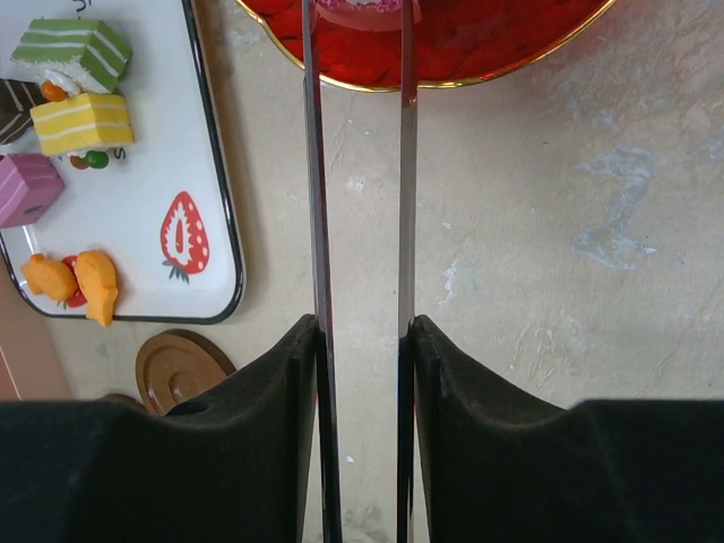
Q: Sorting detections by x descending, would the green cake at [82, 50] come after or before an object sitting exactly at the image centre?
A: after
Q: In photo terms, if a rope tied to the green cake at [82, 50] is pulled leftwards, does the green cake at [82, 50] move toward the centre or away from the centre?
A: away from the centre
